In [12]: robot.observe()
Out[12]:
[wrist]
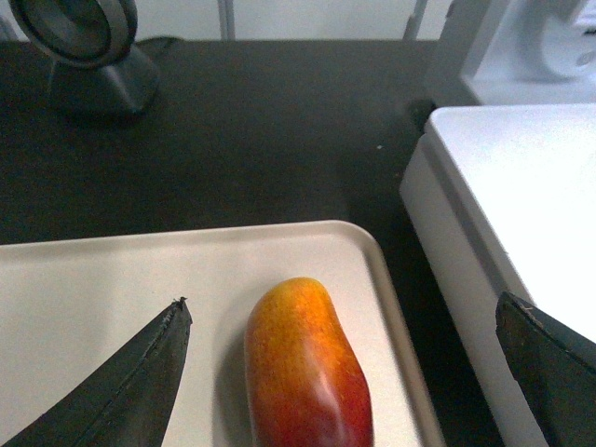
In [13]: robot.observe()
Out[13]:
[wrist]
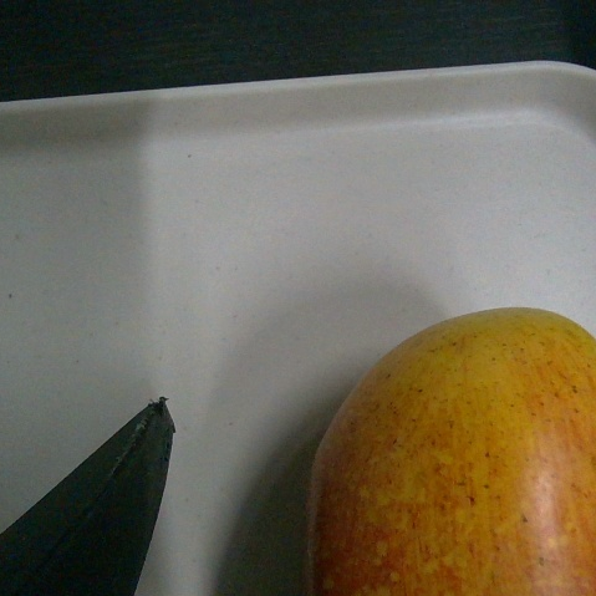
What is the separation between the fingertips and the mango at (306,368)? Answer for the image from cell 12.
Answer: 8.3 centimetres.
